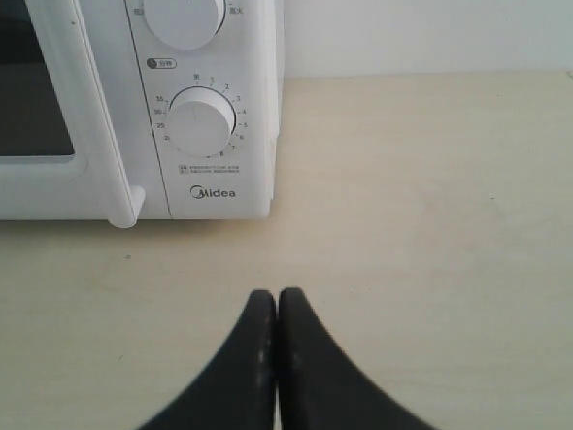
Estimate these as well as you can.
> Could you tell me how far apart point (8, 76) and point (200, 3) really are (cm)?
14.8 cm
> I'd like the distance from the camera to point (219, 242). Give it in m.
0.391 m
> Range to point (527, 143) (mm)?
494 mm
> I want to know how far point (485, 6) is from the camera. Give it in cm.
58.0 cm
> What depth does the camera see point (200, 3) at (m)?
0.266 m
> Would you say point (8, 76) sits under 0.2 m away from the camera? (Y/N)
N
